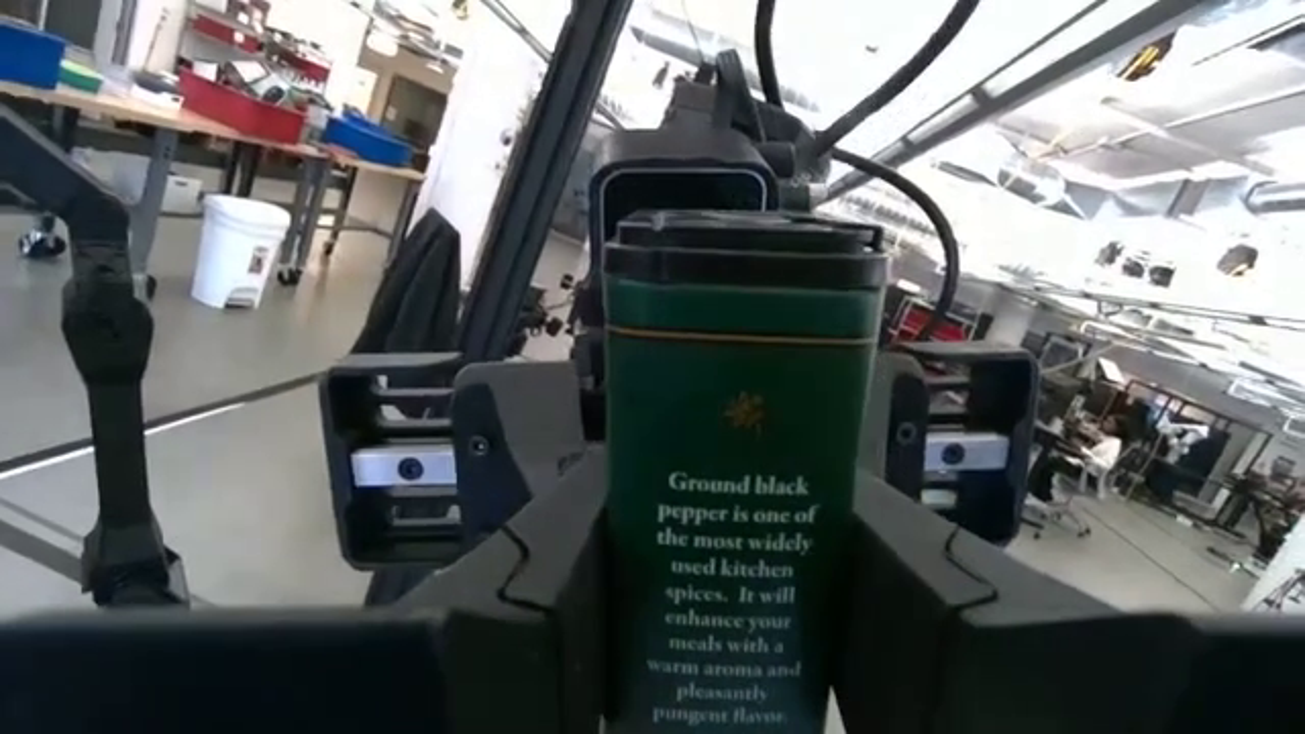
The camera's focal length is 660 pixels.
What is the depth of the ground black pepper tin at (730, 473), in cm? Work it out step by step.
True size ≈ 2.8 cm
Endpoints: (607, 468), (854, 478)
Size in the image = √((854 − 607)² + (478 − 468)²) = 247 px
Depth = focal length × true size ÷ size in the image = 660 × 2.8 ÷ 247 = 7.5 cm
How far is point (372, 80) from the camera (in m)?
4.953
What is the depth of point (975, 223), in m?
5.375
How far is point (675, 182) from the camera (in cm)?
17.7
